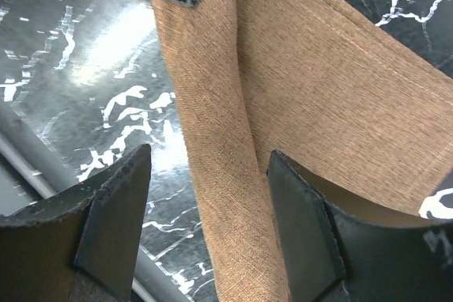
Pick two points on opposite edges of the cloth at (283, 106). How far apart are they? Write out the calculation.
Real span ≈ 15.1 cm
Edge pixels: (201, 220), (354, 10)
Apparent span = √((354 - 201)² + (220 - 10)²) = 260 px
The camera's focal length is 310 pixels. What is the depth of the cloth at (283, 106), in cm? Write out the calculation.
Distance = focal length · real span / apparent span = 310 · 15.1 / 260 = 18.0 cm
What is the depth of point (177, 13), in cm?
16.2
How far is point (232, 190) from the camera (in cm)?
17.0
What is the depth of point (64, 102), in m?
0.21
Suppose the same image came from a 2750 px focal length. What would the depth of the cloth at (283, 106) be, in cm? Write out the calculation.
Distance = focal length · real span / apparent span = 2750 · 15.1 / 260 = 159.7 cm
